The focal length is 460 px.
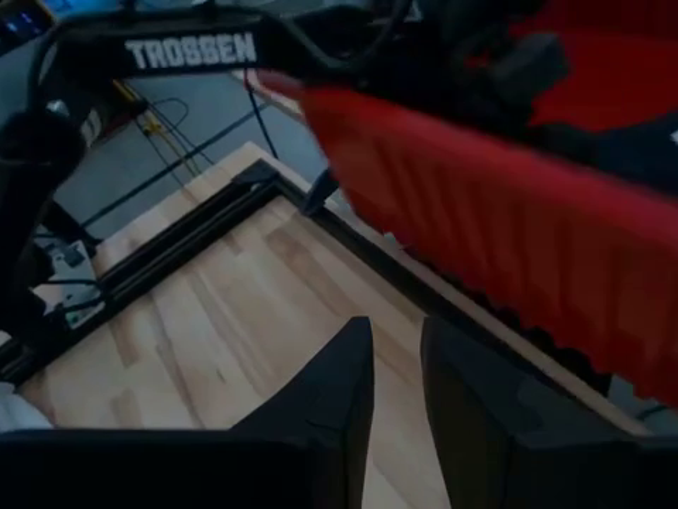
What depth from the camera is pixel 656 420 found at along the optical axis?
1.070 ft

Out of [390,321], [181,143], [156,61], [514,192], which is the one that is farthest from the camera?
[181,143]

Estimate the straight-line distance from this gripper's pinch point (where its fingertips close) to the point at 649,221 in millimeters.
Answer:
143

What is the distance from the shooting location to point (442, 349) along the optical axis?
8.5 cm

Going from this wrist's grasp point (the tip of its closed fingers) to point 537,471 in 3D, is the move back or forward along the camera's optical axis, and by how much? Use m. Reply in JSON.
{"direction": "back", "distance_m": 0.058}

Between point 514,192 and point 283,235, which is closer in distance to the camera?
point 514,192

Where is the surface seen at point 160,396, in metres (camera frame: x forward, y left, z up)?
(0.507, 0.197, -0.157)

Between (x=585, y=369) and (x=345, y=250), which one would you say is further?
(x=345, y=250)

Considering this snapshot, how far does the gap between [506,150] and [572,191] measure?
0.142ft

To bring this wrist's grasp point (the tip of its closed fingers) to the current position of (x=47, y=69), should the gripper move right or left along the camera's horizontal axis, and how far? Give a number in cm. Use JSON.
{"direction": "left", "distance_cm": 22.3}

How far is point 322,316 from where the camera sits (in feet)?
1.65

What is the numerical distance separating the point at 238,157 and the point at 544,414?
76.7 centimetres

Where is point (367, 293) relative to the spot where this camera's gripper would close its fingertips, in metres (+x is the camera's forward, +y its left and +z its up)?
(0.394, -0.019, -0.023)

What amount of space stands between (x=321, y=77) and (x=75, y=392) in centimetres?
48.3

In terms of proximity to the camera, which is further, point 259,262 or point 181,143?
point 181,143

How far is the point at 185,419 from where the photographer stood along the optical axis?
47.6 cm

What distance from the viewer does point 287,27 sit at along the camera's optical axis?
1.001 feet

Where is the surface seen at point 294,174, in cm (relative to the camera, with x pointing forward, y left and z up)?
(66.9, 6.5, 11.6)

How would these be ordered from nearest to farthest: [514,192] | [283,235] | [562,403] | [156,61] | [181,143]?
[562,403] < [514,192] < [156,61] < [283,235] < [181,143]

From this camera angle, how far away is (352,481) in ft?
0.21

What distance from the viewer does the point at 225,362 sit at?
50.9 centimetres

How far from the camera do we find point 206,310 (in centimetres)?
57.1

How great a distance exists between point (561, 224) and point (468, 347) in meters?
0.17

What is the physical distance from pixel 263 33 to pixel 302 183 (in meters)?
0.35

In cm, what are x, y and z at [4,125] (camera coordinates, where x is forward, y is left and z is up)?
(34.9, 25.3, 9.8)

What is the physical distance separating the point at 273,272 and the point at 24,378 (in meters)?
0.35

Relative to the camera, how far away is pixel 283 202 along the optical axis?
0.66 meters
